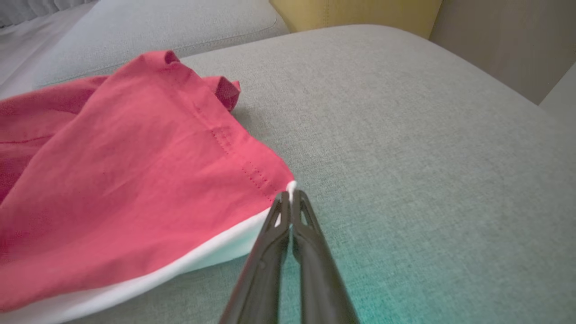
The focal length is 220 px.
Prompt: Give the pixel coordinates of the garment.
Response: (135, 180)

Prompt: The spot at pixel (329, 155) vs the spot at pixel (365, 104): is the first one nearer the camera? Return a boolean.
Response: true

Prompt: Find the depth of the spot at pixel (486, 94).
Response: Maybe 208 millimeters.

